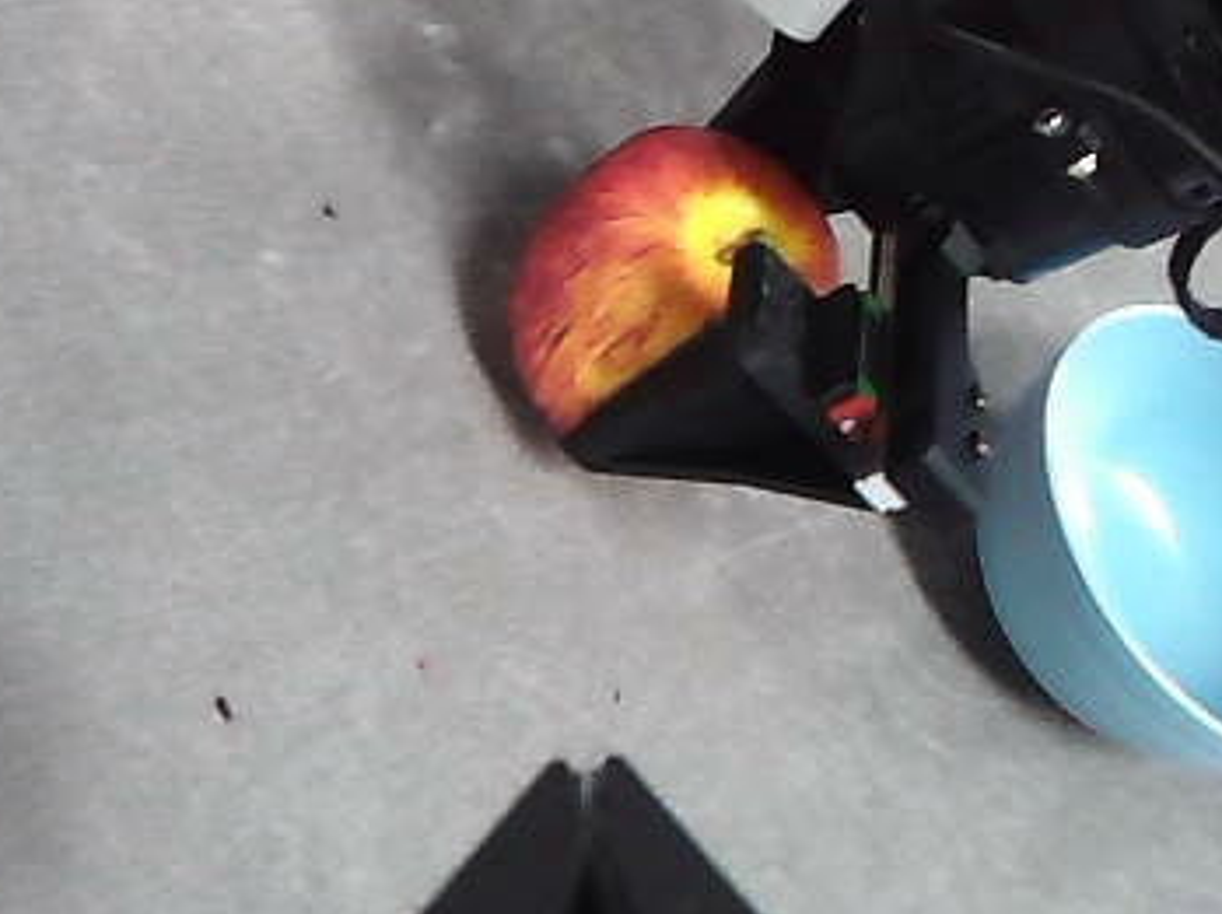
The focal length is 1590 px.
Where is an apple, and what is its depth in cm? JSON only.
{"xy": [628, 260], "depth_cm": 33.2}
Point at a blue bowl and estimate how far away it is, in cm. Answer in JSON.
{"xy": [1188, 541], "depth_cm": 44.3}
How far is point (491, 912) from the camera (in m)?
0.095
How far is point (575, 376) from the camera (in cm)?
34.2
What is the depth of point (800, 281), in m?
0.327
